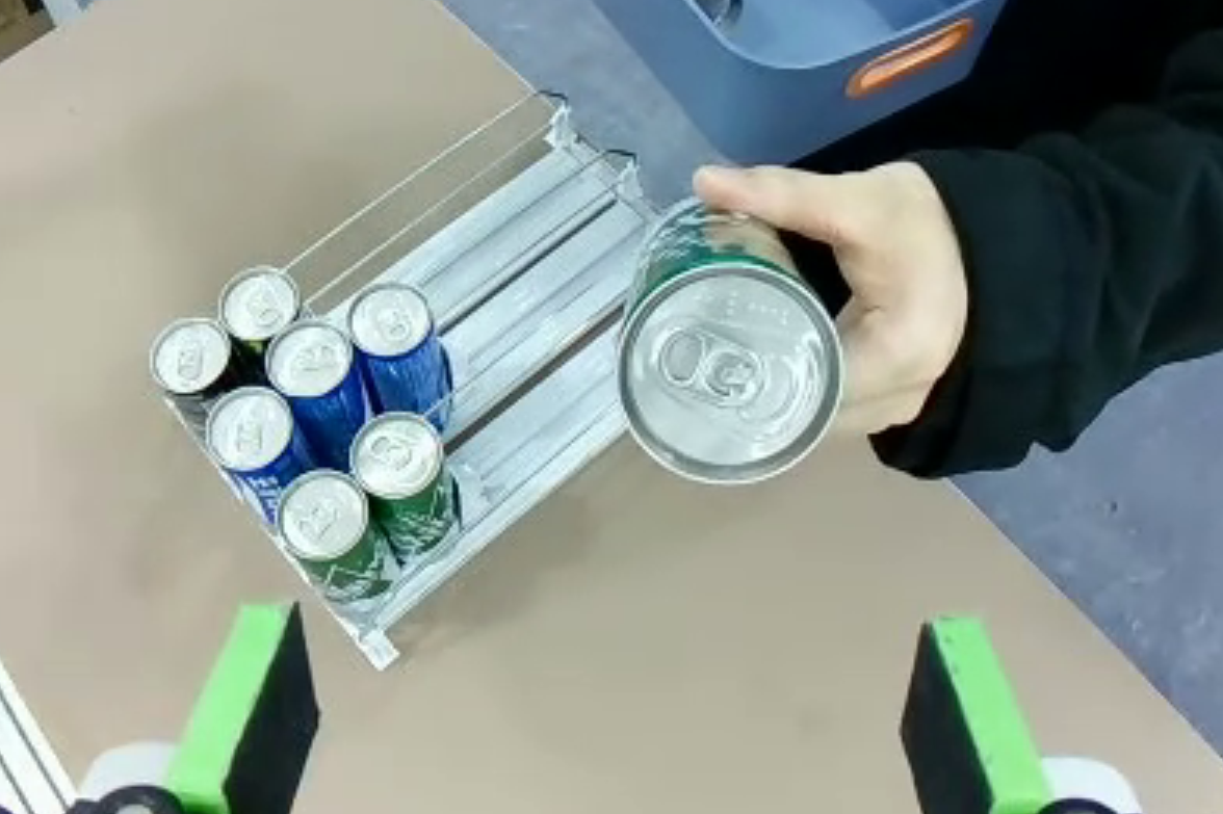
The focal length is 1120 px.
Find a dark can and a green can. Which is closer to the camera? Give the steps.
Dark can: pixel (410, 369), depth ≈ 66.4 cm
Green can: pixel (332, 534), depth ≈ 59.1 cm
Compare the depths: 59.1 < 66.4
Closer: green can
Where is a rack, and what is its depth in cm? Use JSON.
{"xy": [519, 229], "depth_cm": 85.2}
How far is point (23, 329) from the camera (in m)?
0.814
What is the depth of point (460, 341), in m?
0.804
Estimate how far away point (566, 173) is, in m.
0.875
